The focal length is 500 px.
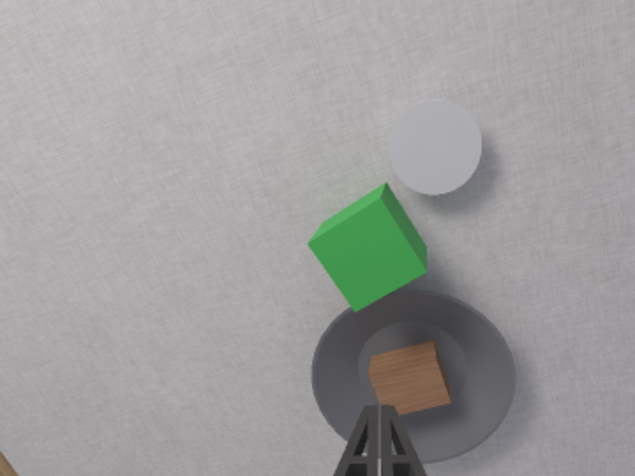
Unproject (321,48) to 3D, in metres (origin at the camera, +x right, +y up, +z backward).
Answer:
(0.005, 0.120, -0.347)

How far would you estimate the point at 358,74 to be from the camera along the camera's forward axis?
0.346m

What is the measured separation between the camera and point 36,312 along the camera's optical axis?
0.451 metres

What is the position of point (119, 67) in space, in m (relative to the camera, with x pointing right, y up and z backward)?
(-0.131, 0.112, -0.378)

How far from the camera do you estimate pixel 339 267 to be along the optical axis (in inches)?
12.83

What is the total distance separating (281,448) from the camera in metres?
0.445

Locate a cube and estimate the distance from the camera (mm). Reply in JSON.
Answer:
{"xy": [369, 247], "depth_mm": 318}

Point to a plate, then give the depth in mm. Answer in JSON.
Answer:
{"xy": [461, 355], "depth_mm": 381}

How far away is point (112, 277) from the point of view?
42.7cm

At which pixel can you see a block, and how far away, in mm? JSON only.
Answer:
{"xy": [410, 378], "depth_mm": 364}

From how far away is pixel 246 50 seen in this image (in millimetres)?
357

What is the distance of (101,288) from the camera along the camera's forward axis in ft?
1.417

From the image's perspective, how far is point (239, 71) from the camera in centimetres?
36.2
